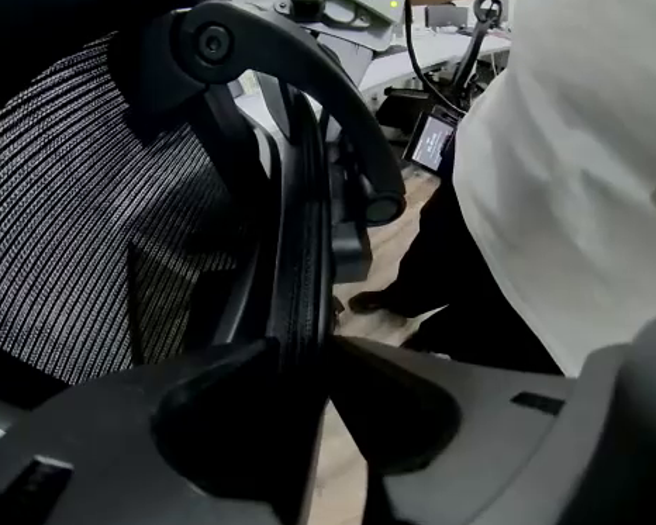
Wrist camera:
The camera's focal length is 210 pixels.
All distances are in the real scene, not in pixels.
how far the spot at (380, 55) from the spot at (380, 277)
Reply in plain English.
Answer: Straight-line distance, the spot at (380, 55) to the spot at (380, 277): 1441 mm.
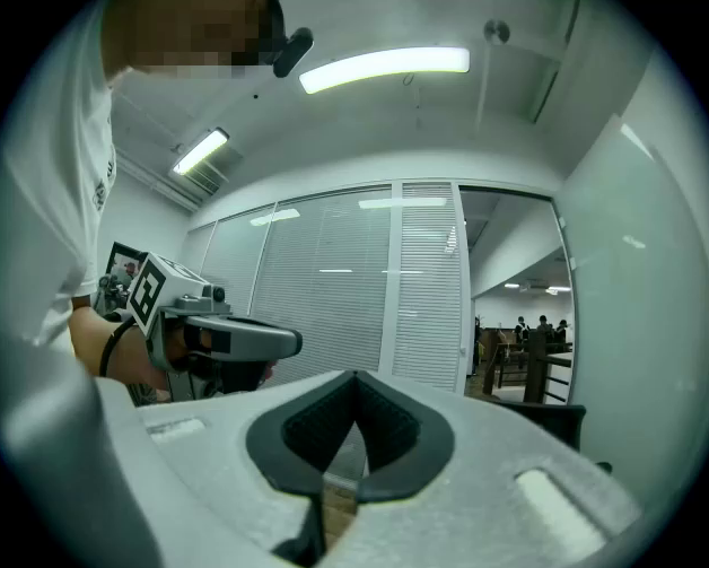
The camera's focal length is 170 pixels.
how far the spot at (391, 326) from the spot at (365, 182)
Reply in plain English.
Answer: Straight-line distance, the spot at (391, 326) to the spot at (365, 182): 1301 mm.
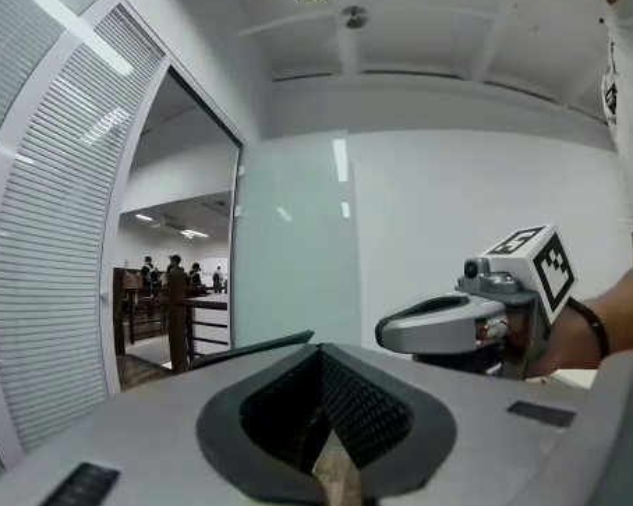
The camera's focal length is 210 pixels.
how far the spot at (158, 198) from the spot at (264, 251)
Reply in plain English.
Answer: Straight-line distance, the spot at (158, 198) to the spot at (264, 251): 2321 mm.
